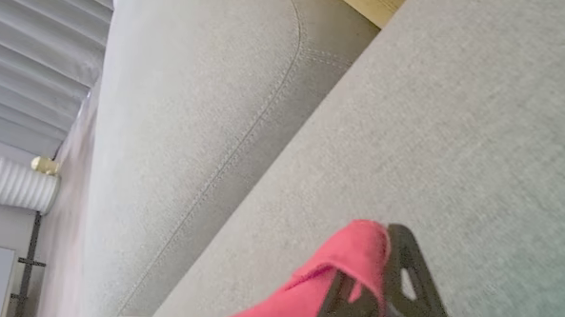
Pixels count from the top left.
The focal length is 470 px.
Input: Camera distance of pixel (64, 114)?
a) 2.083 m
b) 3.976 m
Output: b)
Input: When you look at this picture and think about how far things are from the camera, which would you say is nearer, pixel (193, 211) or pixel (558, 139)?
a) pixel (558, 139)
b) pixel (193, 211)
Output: a)
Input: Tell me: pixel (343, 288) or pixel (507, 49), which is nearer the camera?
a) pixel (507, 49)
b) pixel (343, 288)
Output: b)
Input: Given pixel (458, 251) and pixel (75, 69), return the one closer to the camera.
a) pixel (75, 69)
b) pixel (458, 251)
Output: b)
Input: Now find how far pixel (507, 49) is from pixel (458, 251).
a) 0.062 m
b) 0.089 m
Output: b)
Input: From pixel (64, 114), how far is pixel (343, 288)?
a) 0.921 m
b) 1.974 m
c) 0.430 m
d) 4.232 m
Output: d)
